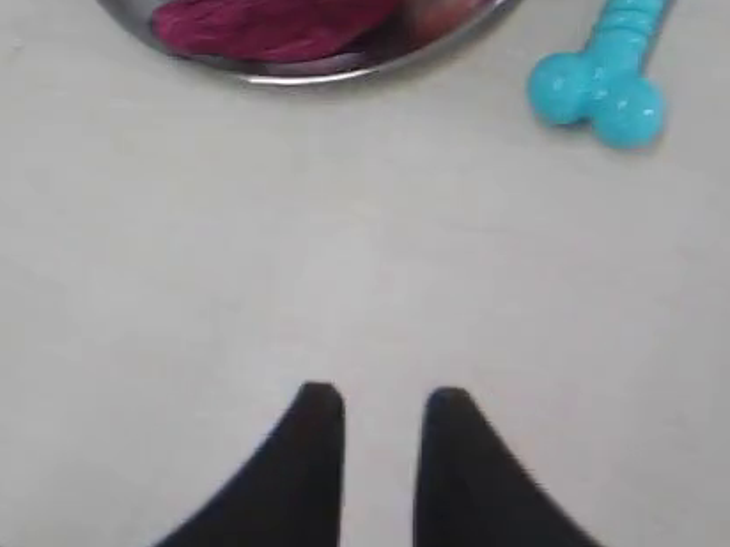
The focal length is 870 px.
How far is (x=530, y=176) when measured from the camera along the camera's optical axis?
39.6 centimetres

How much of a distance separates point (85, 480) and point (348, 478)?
115 millimetres

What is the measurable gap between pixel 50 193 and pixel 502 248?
0.22 m

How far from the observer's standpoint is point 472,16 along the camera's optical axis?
0.40 meters

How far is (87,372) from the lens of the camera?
39.9 centimetres

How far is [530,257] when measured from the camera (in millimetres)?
387

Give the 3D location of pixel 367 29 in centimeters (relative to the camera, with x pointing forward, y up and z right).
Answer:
(40.7, 11.5, 0.1)

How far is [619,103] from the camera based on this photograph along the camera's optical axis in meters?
0.37

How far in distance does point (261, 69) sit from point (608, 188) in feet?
0.56

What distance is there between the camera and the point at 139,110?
0.42 metres

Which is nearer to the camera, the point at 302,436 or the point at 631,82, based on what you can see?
the point at 302,436

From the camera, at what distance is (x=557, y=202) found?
0.39m

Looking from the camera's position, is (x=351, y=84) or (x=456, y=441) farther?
(x=351, y=84)

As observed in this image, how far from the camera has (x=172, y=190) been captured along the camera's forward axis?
414 millimetres

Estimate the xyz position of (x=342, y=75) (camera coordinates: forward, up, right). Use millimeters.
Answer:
(402, 92, -10)

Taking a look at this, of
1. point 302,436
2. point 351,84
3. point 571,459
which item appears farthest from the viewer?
point 351,84

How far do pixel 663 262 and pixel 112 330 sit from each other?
9.75 inches

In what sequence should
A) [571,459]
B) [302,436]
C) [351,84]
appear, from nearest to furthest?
[302,436] < [571,459] < [351,84]

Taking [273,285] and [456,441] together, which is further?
[273,285]

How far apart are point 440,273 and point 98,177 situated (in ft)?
0.56

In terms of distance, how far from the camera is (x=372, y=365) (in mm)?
385

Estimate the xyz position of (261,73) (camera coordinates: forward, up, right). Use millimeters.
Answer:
(407, 94, -49)

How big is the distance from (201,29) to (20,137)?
0.11 metres
